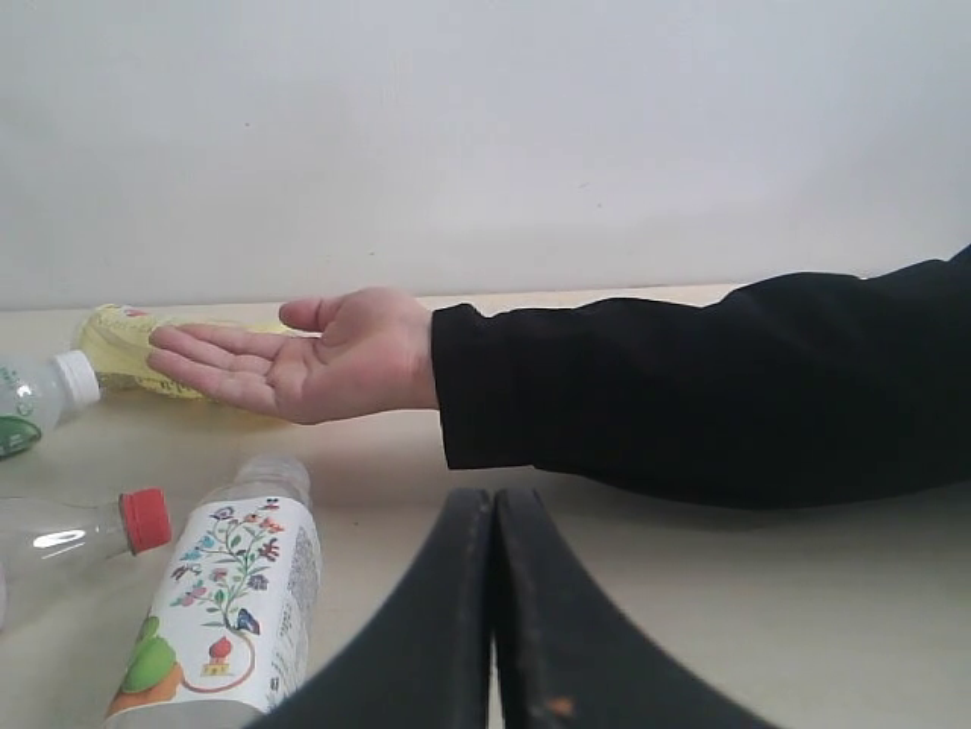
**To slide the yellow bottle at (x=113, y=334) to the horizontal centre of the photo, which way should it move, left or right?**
right

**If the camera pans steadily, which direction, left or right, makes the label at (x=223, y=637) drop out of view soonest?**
right

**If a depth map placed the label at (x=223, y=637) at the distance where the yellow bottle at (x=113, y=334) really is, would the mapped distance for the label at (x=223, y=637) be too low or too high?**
too high

